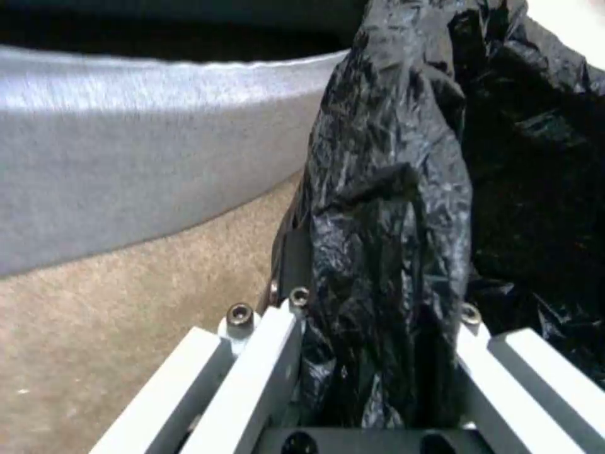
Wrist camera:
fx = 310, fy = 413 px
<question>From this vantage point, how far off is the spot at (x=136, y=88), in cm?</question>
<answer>28.3cm</answer>
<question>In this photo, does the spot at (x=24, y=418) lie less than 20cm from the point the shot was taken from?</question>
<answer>No</answer>
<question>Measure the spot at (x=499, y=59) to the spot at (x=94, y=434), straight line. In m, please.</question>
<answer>0.401m</answer>
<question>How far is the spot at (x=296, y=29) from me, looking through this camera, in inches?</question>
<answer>17.0in</answer>
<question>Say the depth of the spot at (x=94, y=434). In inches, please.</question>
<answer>11.8in</answer>
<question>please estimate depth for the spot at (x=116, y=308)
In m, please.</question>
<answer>0.360m</answer>
